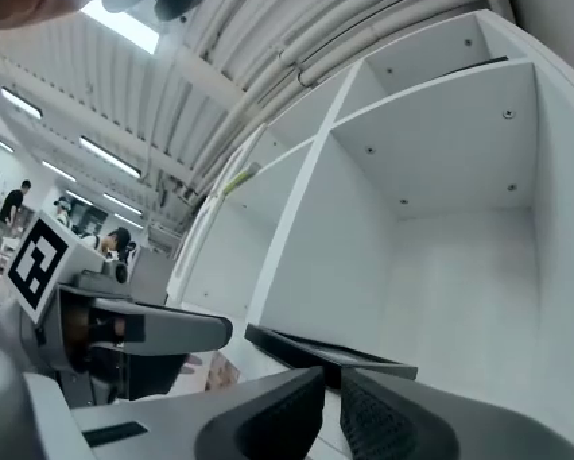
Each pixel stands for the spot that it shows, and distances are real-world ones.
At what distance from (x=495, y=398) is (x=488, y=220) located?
0.277 meters

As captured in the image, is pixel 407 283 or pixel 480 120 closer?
pixel 480 120

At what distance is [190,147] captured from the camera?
9.148 ft

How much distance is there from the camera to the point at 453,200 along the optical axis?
0.883 ft

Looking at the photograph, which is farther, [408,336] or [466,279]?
[408,336]

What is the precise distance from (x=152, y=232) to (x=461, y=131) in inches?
169.14

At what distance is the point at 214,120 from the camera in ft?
7.209

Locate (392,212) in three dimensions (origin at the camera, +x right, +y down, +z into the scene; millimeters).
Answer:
(202, -39, 360)

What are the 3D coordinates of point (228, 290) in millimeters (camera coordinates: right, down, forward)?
(-173, 170, 577)

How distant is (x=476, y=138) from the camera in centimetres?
17.3

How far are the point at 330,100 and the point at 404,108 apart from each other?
40.5 centimetres

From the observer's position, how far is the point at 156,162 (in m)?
2.947

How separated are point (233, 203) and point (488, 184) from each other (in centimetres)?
59.8

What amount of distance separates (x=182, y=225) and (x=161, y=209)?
0.586 meters

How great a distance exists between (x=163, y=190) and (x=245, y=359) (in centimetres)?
446.6

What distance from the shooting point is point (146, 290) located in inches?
92.78

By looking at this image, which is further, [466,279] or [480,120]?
[466,279]

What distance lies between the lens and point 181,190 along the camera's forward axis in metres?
3.362

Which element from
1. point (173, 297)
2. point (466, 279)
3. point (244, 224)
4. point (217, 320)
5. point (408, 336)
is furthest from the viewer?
point (244, 224)

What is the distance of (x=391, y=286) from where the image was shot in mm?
324

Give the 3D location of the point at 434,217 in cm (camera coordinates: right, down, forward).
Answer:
(27.2, -3.2, 31.9)

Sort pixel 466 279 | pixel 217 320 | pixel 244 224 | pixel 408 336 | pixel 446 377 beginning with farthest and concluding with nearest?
pixel 244 224, pixel 408 336, pixel 466 279, pixel 446 377, pixel 217 320

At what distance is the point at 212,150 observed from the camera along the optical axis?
6.672 feet
